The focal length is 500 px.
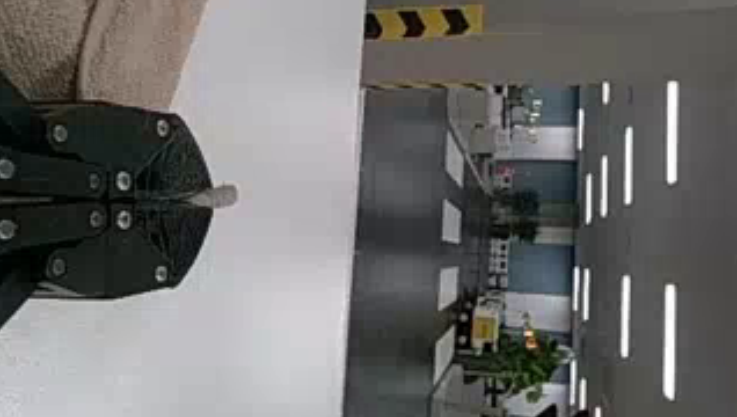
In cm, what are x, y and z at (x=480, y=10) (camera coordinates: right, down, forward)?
(46.4, -81.9, 204.3)

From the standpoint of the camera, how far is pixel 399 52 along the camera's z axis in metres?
2.392

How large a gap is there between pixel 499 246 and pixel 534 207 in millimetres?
1503

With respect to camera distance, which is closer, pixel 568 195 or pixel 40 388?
pixel 40 388

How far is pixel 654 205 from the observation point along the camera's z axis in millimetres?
6558

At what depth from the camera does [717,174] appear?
443.8 cm

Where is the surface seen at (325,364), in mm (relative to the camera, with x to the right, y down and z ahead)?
(-43, 159, 515)

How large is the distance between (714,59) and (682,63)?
12.8 cm

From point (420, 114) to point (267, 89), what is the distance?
4.792 m

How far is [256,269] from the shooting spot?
39.4cm

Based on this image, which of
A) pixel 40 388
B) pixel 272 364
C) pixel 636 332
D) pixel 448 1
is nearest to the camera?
pixel 40 388

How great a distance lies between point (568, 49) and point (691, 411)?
4.384m

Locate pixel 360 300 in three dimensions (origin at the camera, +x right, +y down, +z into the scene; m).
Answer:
(-0.053, 0.616, 3.417)

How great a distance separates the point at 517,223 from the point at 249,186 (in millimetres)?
14656

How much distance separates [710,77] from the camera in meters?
2.407

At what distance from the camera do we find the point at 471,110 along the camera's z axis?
23.673 feet

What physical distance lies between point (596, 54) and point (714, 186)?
3.112 metres

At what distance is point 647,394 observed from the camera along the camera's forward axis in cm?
644.3

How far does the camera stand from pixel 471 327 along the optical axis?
8707 millimetres

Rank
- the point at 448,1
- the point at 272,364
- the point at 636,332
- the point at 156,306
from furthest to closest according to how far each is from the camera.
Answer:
the point at 636,332 → the point at 448,1 → the point at 272,364 → the point at 156,306

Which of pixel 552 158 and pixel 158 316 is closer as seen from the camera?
pixel 158 316

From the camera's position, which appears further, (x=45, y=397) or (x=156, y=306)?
(x=156, y=306)

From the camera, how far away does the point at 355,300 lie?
3.344m
